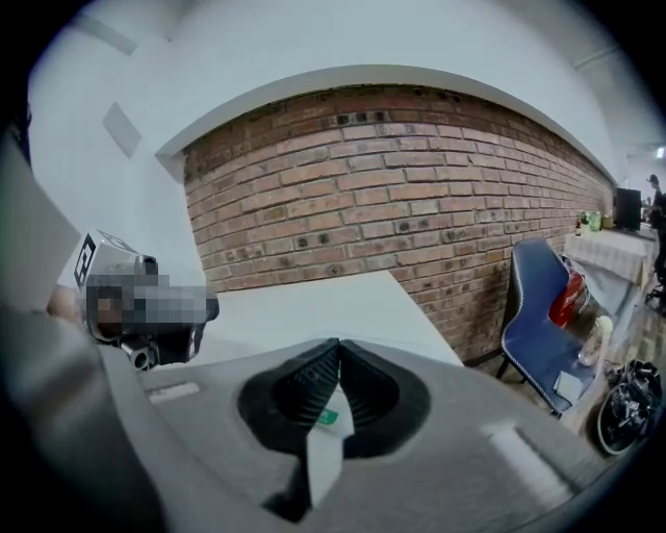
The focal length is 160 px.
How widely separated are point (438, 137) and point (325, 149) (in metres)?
0.44

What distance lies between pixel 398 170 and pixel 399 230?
0.22m

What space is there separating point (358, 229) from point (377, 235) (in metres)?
0.07

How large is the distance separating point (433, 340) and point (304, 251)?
480 millimetres

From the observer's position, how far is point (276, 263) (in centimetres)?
58.9

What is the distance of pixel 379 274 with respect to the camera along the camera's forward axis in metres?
0.55

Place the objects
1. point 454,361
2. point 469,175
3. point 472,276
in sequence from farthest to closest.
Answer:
point 472,276
point 469,175
point 454,361

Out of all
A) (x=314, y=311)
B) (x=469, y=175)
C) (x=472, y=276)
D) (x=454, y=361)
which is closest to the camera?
(x=454, y=361)

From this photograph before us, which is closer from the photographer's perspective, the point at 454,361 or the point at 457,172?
the point at 454,361

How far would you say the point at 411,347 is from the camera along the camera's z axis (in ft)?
0.76

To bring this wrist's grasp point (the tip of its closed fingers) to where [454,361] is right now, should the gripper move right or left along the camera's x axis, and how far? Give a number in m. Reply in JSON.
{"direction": "right", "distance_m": 0.178}

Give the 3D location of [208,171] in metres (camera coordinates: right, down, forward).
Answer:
(-0.541, -0.388, 0.504)

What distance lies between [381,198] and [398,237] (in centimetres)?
15.4

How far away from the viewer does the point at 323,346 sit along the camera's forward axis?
0.321ft

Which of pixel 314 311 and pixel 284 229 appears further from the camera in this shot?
pixel 284 229

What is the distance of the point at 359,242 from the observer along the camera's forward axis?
559 millimetres

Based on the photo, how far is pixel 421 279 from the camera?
0.58 m

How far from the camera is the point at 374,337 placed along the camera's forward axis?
0.904 feet

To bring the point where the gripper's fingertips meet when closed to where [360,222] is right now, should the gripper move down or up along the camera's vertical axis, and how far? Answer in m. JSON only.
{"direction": "up", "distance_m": 0.196}

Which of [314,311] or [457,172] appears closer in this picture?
[314,311]

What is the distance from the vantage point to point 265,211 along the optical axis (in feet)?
1.78

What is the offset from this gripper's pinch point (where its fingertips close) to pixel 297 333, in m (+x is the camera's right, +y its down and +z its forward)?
(-0.079, 0.101, 0.216)

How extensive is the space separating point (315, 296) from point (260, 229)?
1.083 ft

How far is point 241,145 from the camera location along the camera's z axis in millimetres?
478

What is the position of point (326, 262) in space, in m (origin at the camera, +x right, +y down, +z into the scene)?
(-0.038, 0.000, 0.581)

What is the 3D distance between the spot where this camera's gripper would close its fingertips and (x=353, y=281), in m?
0.43

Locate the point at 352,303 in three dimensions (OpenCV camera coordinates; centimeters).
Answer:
(4.2, 10.7, 40.7)
